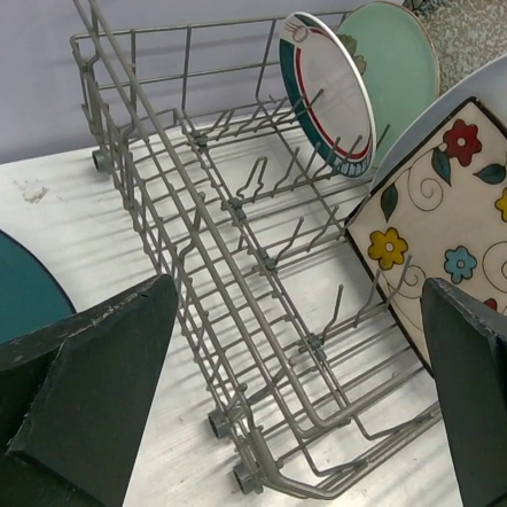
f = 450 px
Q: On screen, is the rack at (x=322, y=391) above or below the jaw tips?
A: In the picture, the rack at (x=322, y=391) is below the jaw tips.
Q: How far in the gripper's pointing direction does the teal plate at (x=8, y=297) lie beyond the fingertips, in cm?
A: The teal plate at (x=8, y=297) is 14.1 cm ahead.
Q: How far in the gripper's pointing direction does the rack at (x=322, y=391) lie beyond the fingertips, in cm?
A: The rack at (x=322, y=391) is 8.9 cm ahead.
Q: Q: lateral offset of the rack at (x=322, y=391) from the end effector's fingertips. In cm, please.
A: Maybe 1.6 cm to the right.
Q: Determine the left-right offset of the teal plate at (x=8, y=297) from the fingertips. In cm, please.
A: About 28.7 cm to the left, I think.
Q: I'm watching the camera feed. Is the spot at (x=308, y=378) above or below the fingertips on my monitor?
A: In the image, the spot at (x=308, y=378) is below the fingertips.
